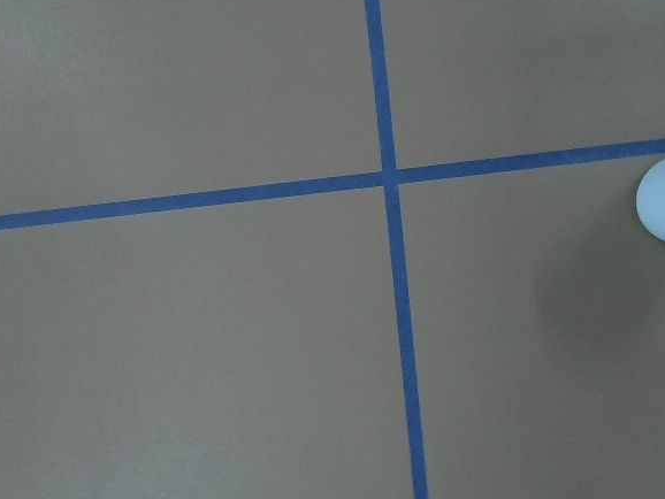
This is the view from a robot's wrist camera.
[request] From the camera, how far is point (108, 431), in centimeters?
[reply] 39.2 centimetres.
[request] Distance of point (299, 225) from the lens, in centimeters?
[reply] 37.6 centimetres.
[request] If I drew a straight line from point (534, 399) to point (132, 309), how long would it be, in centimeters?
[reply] 29.2 centimetres.
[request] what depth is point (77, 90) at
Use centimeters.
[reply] 37.9 centimetres.
